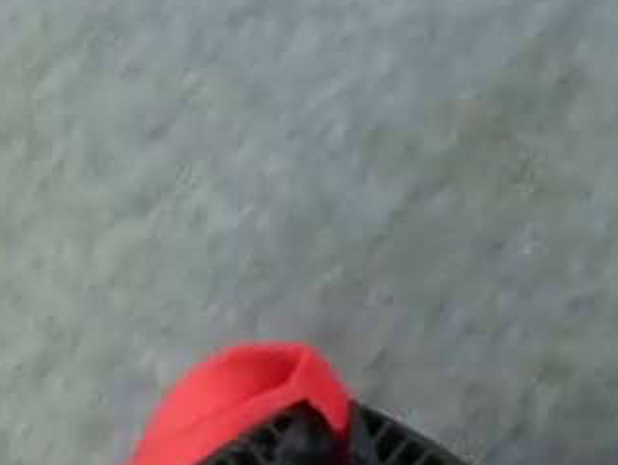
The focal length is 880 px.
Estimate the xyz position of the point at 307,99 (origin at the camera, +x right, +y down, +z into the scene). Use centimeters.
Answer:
(-0.1, -4.6, 31.2)

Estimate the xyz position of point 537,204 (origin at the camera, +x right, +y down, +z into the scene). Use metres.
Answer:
(0.074, -0.009, 0.279)

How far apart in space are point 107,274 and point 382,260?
101mm

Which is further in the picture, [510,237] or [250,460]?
[510,237]

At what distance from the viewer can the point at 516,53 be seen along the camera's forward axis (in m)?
0.29

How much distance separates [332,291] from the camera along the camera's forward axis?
0.29 m

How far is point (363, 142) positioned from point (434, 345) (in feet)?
0.24

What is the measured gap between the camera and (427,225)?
288mm

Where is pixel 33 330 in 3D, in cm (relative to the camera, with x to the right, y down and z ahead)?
(-9.8, 3.5, 32.5)

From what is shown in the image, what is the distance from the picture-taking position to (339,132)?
305 mm

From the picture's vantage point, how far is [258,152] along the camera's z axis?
31.3cm

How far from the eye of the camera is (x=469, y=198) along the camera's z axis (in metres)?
0.29

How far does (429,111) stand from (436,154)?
0.61 inches

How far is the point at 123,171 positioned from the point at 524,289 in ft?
0.50

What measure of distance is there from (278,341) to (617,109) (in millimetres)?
134

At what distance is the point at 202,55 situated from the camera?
1.079 feet

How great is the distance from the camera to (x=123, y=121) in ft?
1.09

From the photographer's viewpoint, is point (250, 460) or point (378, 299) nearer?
point (250, 460)

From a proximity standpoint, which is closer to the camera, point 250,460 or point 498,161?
point 250,460

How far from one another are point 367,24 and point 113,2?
101mm

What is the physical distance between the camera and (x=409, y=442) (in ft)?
0.39
